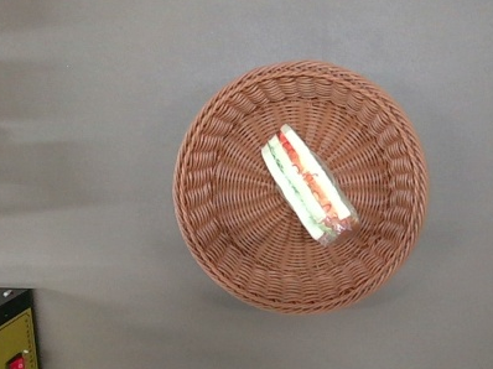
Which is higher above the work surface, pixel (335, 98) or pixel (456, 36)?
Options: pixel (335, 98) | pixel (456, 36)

pixel (335, 98)

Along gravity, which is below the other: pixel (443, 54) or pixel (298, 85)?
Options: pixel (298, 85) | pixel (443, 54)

pixel (443, 54)

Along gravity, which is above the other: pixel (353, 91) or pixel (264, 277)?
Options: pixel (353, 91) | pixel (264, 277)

pixel (353, 91)

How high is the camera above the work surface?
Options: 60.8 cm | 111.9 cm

60.8 cm

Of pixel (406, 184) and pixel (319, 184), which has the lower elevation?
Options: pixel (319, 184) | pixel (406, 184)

pixel (406, 184)

